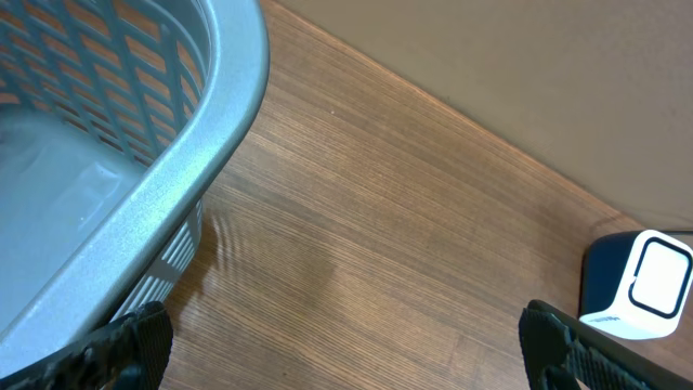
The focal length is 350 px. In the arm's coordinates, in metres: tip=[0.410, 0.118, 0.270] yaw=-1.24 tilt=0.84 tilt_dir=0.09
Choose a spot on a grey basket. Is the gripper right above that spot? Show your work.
Grey basket: at (78, 177)
Where the gripper would land: (274, 323)
Gap right in the picture ≈ -0.191 m
Gap up in the picture ≈ 0.125 m
Picture right, in the arm's axes = (cos(yaw), sin(yaw)) = (cos(-1.24), sin(-1.24)) = (0.325, -0.946)
Picture up, in the arm's axes = (-sin(yaw), cos(yaw)) = (0.946, 0.325)
Move = gap right × picture right + gap up × picture up = -0.191 × (0.325, -0.946) + 0.125 × (0.946, 0.325) = (0.056, 0.221) m
Target = tip + move = (0.410, 0.118) + (0.056, 0.221) = (0.466, 0.339) m
Length of the move = √(0.056² + 0.221²) = 0.228 m
Lined up (within 0.02 m)? 0.228 ≥ 0.02, so no
